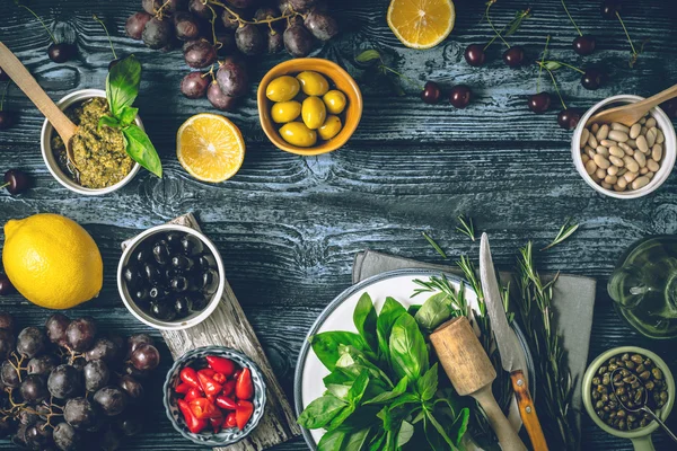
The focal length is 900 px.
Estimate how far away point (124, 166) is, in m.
0.787
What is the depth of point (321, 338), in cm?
76.2
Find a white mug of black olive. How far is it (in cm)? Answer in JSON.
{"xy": [170, 277], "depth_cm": 77.2}
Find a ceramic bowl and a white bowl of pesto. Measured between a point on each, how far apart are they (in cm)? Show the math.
Ceramic bowl: pixel (192, 316), depth: about 78.4 cm
White bowl of pesto: pixel (54, 161), depth: about 79.7 cm
Gap across the image: about 18.4 cm
Depth gap = 79.7 - 78.4 = 1.3 cm
Total distance = sqrt(gap across the image^2 + depth gap^2) = sqrt(18.4^2 + 1.3^2) = 18.4 cm
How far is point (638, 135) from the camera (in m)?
0.806
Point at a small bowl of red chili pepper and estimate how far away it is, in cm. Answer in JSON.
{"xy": [214, 396], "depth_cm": 76.8}
